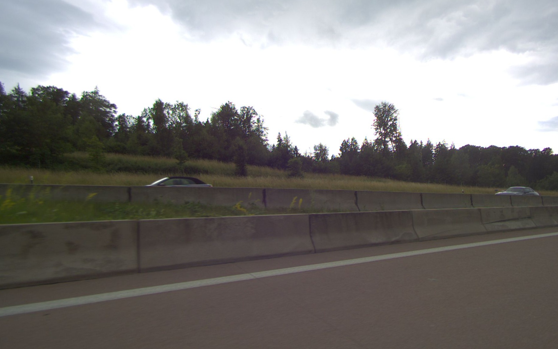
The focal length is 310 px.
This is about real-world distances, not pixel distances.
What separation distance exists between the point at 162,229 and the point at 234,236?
1.35m

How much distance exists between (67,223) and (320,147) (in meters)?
70.8

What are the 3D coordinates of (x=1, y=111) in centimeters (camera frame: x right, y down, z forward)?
(-2734, -594, 3161)

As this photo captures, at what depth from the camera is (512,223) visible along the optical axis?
11174 millimetres

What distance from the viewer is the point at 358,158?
7351 cm

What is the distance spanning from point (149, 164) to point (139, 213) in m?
34.4

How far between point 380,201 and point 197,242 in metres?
7.56

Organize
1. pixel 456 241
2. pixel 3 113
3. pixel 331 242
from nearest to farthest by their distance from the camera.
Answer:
pixel 331 242 < pixel 456 241 < pixel 3 113

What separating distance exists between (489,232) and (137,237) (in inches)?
405

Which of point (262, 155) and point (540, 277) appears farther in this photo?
point (262, 155)

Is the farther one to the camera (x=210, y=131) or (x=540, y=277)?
(x=210, y=131)

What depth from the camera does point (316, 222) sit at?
7.11 metres

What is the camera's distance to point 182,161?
119 ft

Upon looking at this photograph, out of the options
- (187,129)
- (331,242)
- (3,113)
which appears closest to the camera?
(331,242)

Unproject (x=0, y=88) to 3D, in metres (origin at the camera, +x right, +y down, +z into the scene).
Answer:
(-29.28, -8.64, 33.77)

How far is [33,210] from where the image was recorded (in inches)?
216

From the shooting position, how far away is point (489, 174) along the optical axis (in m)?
78.5

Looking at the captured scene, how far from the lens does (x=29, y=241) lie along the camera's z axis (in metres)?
4.55

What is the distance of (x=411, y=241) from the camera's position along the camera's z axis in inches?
318

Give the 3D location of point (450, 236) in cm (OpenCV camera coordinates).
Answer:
(498, 172, 895)

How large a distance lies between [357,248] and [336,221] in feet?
2.50

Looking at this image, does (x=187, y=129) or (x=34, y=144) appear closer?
(x=34, y=144)

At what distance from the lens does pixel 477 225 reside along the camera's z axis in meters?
10.1
